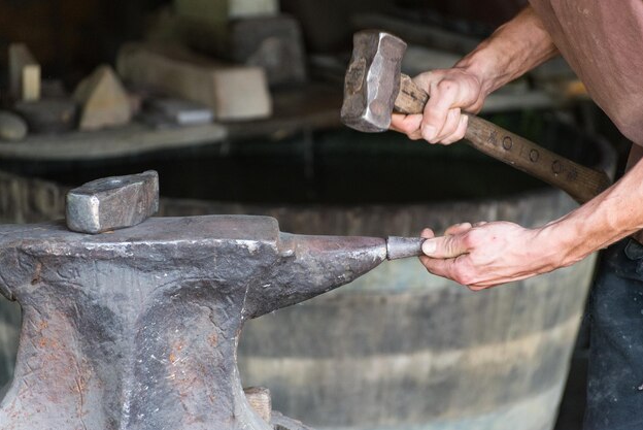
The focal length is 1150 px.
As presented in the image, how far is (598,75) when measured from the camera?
1912 mm

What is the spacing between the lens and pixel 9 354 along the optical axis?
3027mm

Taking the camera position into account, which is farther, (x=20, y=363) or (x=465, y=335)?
(x=465, y=335)

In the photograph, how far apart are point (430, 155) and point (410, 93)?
6.52 ft

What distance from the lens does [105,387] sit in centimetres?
164

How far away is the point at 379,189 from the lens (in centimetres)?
379

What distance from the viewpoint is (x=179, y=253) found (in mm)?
1603

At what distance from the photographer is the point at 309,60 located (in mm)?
4684

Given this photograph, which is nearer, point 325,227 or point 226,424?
point 226,424

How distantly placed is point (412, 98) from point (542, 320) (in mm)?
1259

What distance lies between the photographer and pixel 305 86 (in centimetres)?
444

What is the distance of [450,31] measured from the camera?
14.4 ft

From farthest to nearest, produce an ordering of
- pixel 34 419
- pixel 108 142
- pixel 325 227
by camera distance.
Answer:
pixel 108 142, pixel 325 227, pixel 34 419

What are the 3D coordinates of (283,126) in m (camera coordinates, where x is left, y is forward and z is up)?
(0.13, 3.89, 0.30)

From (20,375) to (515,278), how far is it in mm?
790

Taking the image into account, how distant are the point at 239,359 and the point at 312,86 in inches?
70.8

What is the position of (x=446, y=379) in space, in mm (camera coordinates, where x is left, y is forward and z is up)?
(-319, 2941, -420)

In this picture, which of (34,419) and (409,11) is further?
(409,11)

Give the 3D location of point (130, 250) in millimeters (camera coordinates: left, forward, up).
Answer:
(262, 1580, -48)

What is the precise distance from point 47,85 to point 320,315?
5.24ft

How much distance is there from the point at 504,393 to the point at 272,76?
5.98ft

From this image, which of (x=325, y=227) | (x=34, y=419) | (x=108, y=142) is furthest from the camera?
(x=108, y=142)

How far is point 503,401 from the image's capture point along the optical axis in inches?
122
